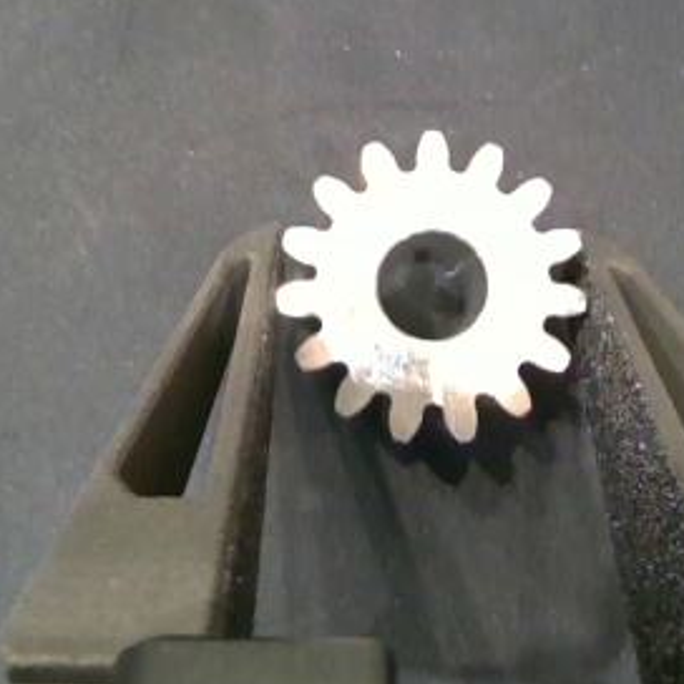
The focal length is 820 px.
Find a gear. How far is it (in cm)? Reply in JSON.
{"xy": [431, 295], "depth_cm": 12.7}
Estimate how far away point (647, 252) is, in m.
0.139
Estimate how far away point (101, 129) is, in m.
0.138
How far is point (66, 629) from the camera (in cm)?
6.5
